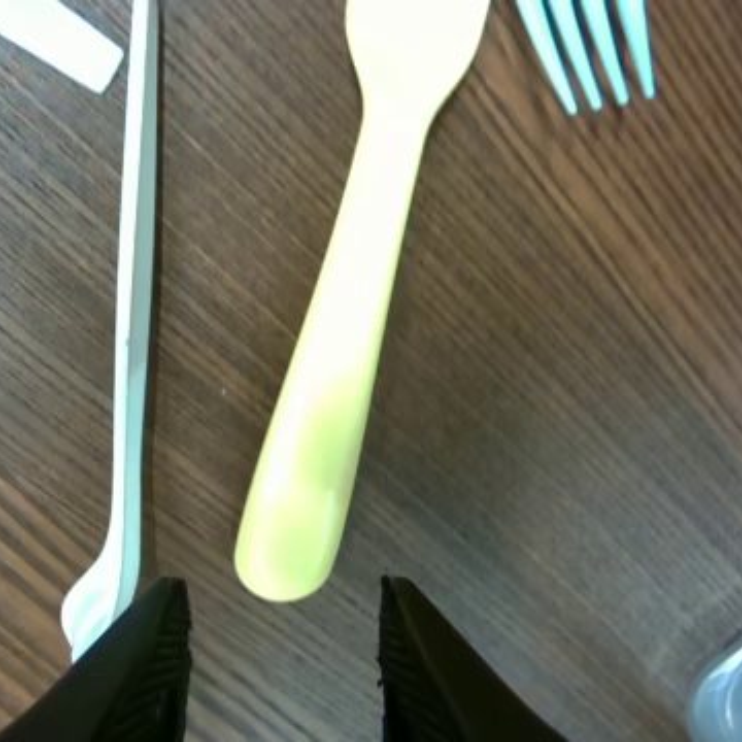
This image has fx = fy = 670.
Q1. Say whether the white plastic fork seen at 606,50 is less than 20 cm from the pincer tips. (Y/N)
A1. Y

